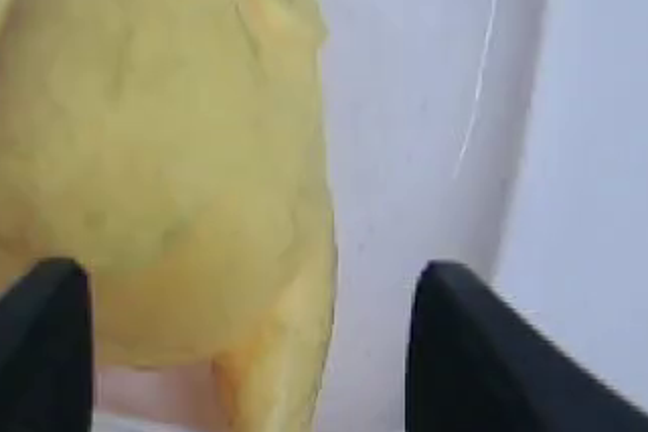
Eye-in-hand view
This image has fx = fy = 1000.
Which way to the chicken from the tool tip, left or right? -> Left.
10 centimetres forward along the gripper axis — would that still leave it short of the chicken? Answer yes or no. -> no
